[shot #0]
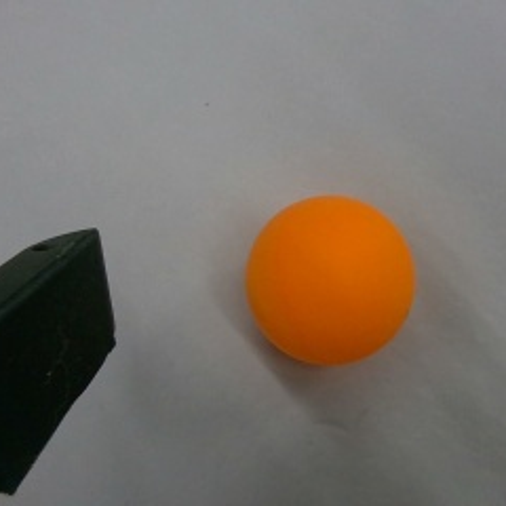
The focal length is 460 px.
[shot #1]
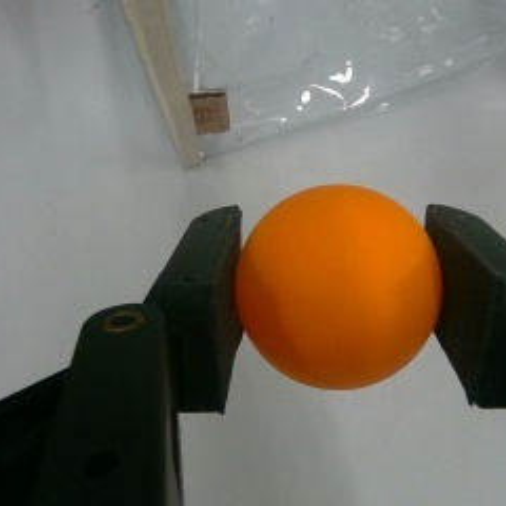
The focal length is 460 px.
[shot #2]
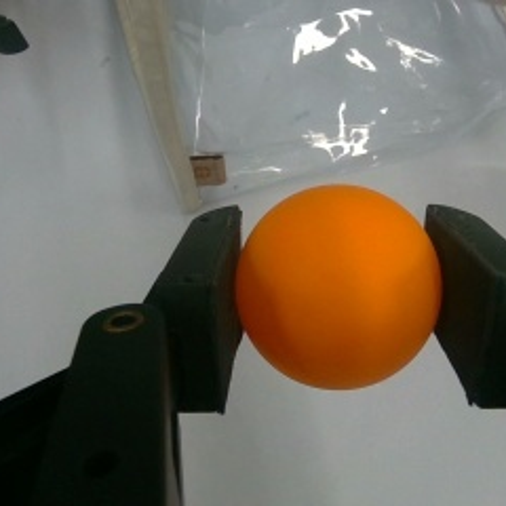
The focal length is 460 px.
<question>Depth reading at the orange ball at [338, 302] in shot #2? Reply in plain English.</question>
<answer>Its depth is about 3.3 inches.</answer>
